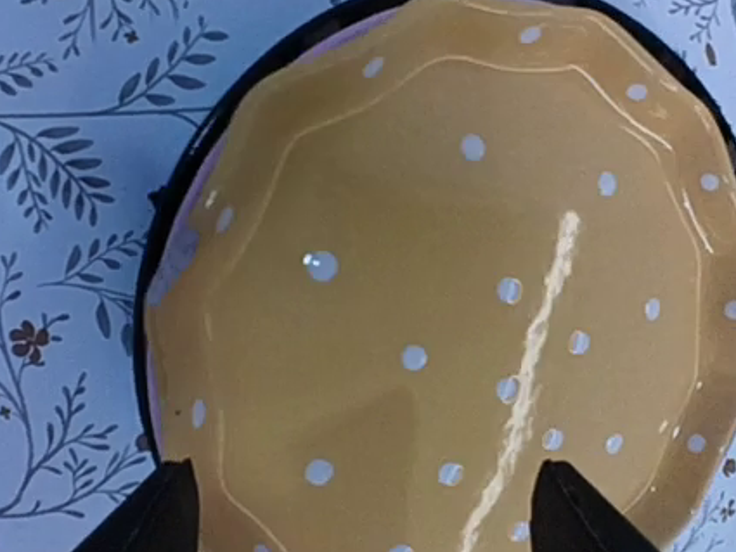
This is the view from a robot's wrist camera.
**Question:** Operator check: the tan bowl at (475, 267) left or right of TCP?
**Answer:** Right.

**Question:** How far forward must the end effector still travel before its fingertips draw even with the tan bowl?
**Answer:** 2.5 inches.

